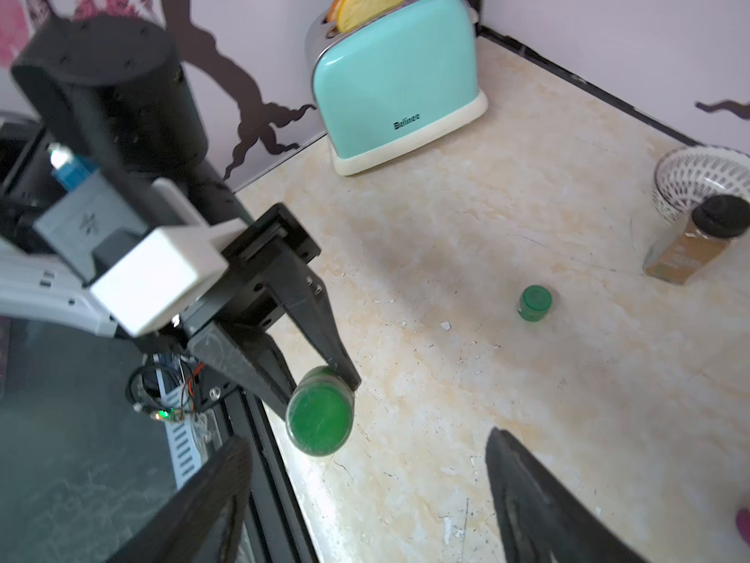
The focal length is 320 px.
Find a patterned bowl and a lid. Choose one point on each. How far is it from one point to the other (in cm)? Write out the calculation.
Patterned bowl: at (701, 171), depth ~ 40.4 cm
Lid: at (319, 407), depth ~ 15.2 cm
Gap across the image ~ 48.8 cm
Depth gap = 40.4 - 15.2 = 25.2 cm
Total distance = sqrt(gap across the image**2 + depth gap**2) = sqrt(48.8**2 + 25.2**2) = 54.9 cm
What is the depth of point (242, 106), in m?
0.606
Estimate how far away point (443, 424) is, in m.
0.370
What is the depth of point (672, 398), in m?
0.335
